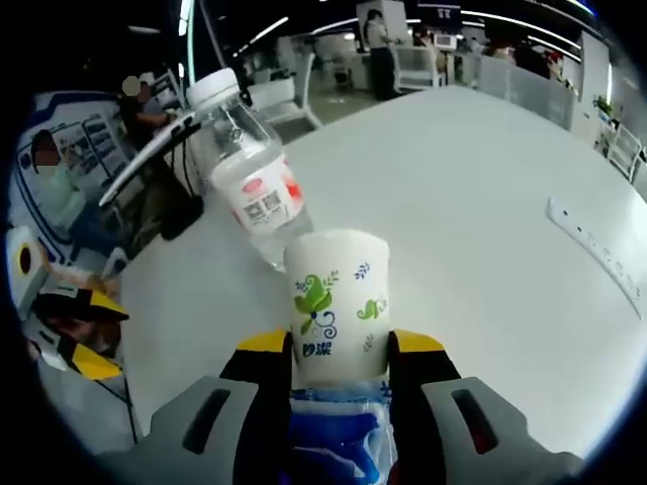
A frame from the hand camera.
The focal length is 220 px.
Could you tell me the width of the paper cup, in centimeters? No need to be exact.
5 centimeters

